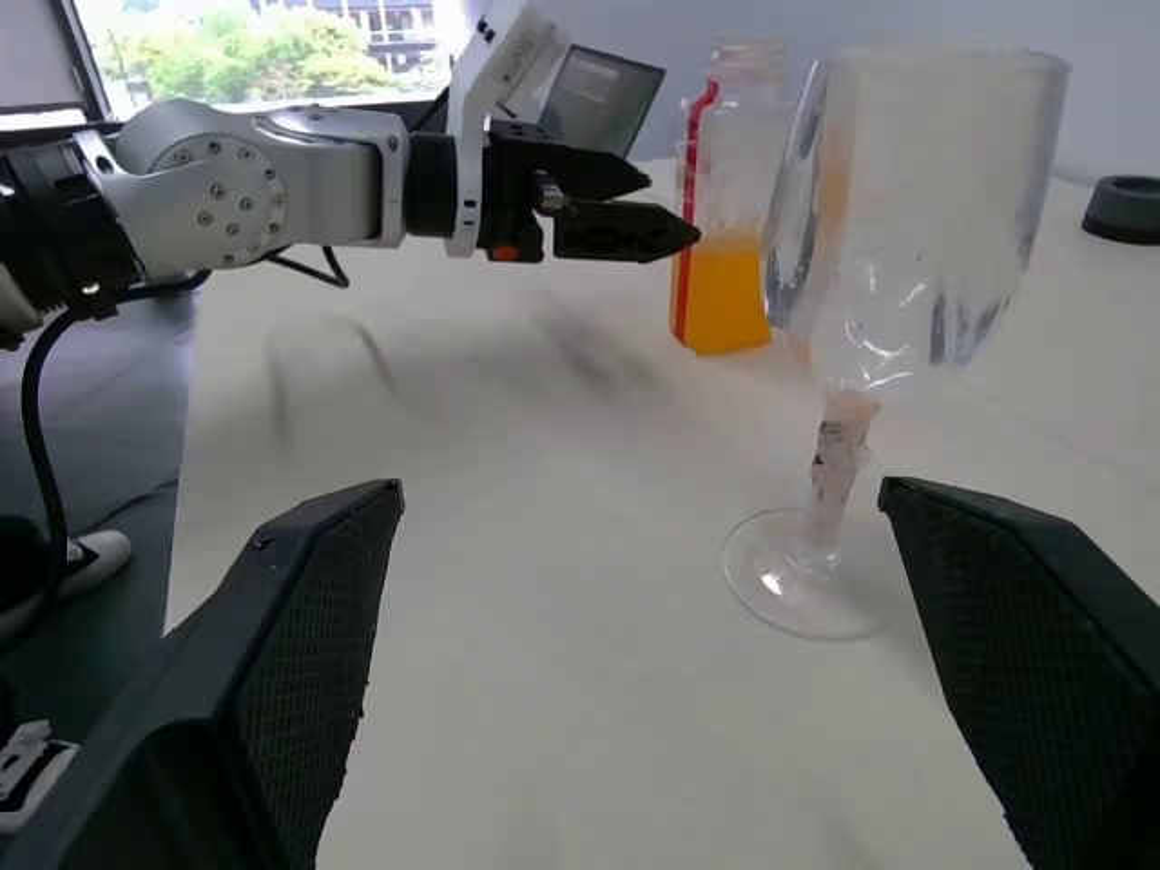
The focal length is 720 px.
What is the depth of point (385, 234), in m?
0.329
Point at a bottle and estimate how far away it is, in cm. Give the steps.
Position in the image: (738, 122)
Edges: (713, 352), (744, 40)
Size in pixels = √((744 - 713)² + (352 - 40)²) = 314 px
Real size ≈ 15.7 cm
Depth = focal length · real size / size in pixels = 720 · 15.7 / 314 = 36.0 cm
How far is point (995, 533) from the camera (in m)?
0.078
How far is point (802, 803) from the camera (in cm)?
19.3
